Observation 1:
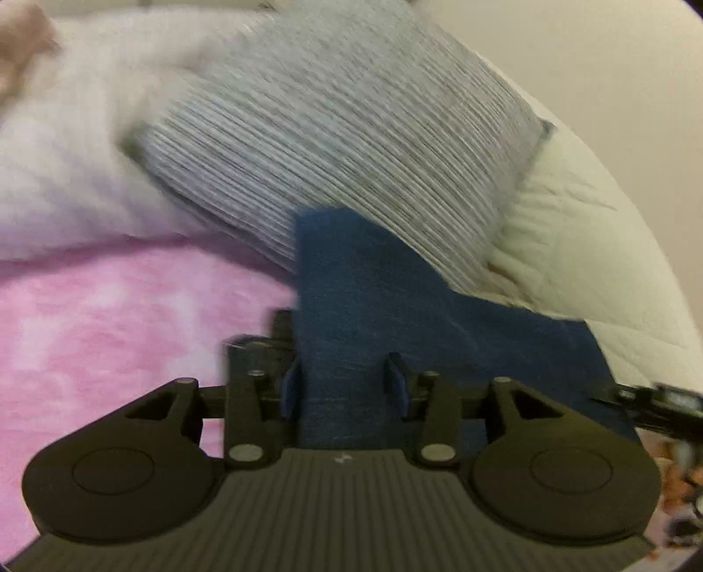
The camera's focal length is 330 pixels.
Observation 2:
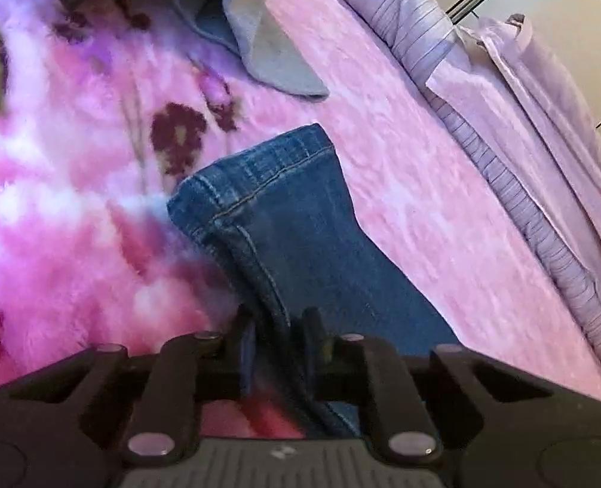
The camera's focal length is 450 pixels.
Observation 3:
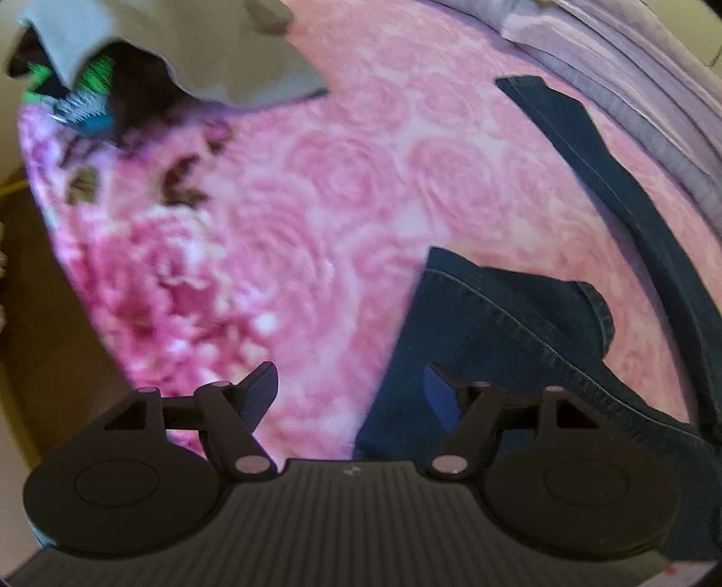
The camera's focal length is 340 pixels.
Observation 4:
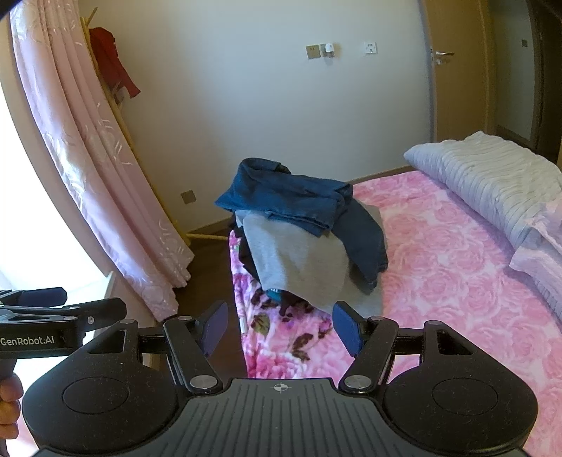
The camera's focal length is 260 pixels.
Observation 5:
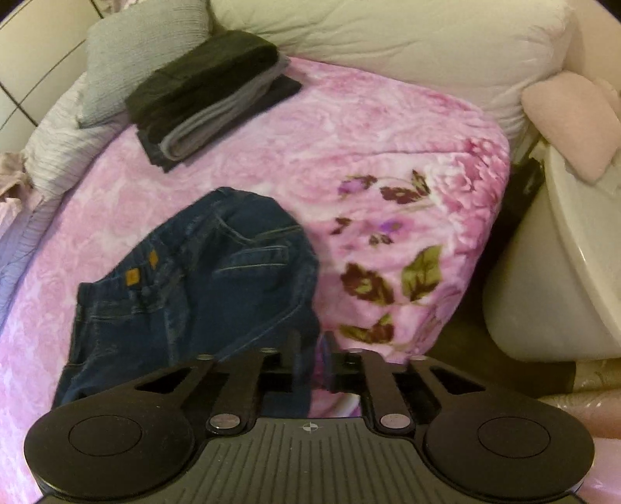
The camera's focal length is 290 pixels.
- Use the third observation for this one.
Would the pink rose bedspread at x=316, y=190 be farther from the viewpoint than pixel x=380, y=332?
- Yes.
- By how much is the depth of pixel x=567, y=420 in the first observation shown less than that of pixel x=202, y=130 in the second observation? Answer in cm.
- 14.1cm.
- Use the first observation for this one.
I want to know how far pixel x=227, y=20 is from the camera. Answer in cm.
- 44.5cm.
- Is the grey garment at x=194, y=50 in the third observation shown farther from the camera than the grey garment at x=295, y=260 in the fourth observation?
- No.
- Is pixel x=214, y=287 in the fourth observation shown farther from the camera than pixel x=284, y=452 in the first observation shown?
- Yes.
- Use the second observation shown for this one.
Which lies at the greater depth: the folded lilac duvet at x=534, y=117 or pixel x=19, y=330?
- The folded lilac duvet at x=534, y=117.
